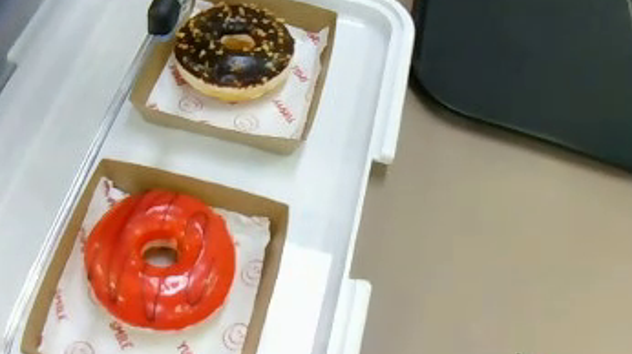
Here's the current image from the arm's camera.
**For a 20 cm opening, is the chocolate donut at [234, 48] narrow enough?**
yes

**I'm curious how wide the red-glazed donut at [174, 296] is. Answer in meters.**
roughly 0.091 m

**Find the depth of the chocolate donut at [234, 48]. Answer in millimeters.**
roughly 502 mm

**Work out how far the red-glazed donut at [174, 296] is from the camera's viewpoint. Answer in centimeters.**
roughly 37.8 cm

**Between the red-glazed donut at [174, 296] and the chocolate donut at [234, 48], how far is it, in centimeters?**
roughly 21.3 cm

